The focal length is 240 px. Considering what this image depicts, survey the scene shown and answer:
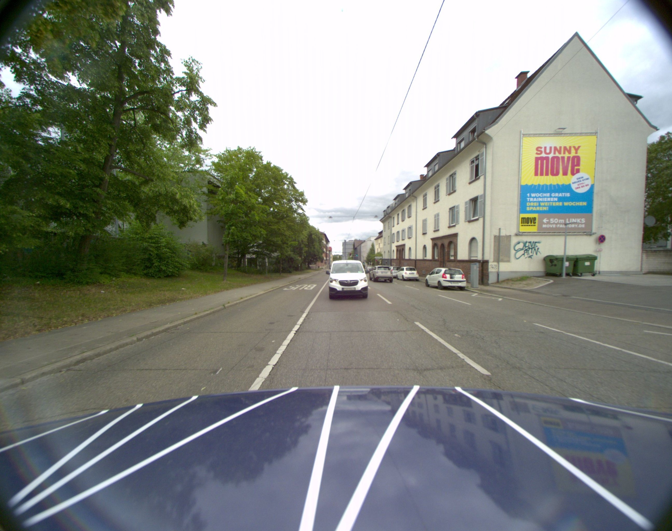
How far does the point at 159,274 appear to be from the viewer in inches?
498

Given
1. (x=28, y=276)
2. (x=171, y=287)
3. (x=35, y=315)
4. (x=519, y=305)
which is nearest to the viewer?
(x=35, y=315)

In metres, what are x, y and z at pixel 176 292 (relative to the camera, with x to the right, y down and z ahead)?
(-7.62, 1.14, 11.21)

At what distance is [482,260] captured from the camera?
17435mm

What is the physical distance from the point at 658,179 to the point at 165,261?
33.5m

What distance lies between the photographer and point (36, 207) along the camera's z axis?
6771 mm

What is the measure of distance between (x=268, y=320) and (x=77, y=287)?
24.9 feet

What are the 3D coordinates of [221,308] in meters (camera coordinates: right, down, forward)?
(-4.37, 1.52, 8.91)

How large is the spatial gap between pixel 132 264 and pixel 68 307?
4646 millimetres

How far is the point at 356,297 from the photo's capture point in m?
12.3

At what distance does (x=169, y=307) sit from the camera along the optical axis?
8727mm

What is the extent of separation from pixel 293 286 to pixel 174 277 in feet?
26.7

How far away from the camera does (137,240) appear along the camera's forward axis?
41.6 feet

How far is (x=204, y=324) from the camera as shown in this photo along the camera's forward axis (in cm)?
699

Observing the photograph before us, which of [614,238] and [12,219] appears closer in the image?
[12,219]

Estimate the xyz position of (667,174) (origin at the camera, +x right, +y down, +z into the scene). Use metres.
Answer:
(22.06, -6.26, 15.77)

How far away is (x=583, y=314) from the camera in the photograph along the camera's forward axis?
844cm

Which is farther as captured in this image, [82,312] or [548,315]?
[548,315]

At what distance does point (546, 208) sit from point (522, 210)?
161 centimetres

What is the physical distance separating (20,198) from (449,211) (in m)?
25.5

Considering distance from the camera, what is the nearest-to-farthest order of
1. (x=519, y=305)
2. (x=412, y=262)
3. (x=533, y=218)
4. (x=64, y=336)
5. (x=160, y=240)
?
(x=64, y=336) < (x=519, y=305) < (x=160, y=240) < (x=533, y=218) < (x=412, y=262)

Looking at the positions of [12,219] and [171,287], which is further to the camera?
[171,287]

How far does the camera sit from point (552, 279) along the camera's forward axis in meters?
15.6
